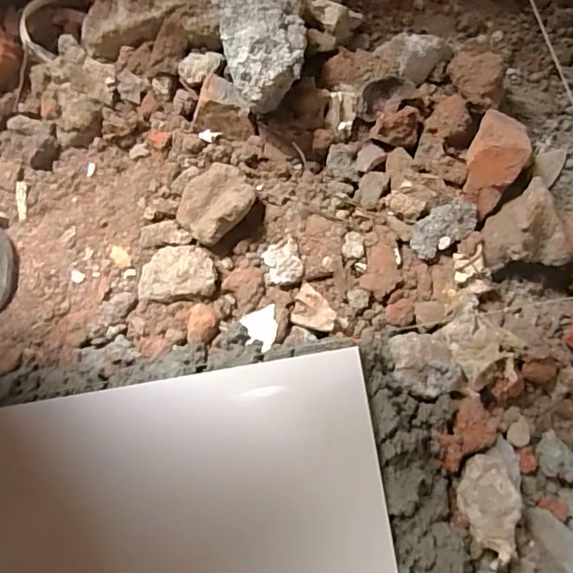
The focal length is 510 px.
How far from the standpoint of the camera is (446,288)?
42.8 centimetres

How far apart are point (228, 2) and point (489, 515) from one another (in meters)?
0.458

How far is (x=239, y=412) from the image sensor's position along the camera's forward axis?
1.260 ft

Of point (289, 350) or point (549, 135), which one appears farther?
point (549, 135)

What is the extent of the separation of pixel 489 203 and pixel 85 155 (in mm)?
383

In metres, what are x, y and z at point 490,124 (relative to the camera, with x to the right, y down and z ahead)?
(0.175, -0.139, 0.421)

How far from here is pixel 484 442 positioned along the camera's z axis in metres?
0.401

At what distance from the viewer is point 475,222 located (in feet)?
1.417

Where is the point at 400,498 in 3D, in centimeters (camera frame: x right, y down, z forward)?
(8.4, 15.5, 36.5)

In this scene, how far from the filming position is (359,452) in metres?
0.358

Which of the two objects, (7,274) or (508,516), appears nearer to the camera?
(508,516)

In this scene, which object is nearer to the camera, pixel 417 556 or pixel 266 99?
pixel 417 556

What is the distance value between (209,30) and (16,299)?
0.297 meters

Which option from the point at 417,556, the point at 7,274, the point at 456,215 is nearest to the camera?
the point at 417,556

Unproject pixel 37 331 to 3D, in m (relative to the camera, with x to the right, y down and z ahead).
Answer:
(-0.210, 0.039, 0.459)

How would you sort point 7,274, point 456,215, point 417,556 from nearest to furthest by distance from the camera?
point 417,556, point 456,215, point 7,274

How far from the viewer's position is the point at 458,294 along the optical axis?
0.423 meters

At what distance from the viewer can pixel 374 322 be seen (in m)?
0.440

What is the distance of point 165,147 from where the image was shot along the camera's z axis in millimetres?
489

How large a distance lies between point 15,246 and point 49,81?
155mm

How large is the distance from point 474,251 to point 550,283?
8.5 centimetres

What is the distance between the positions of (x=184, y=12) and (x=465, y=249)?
330 mm

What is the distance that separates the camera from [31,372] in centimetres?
44.0
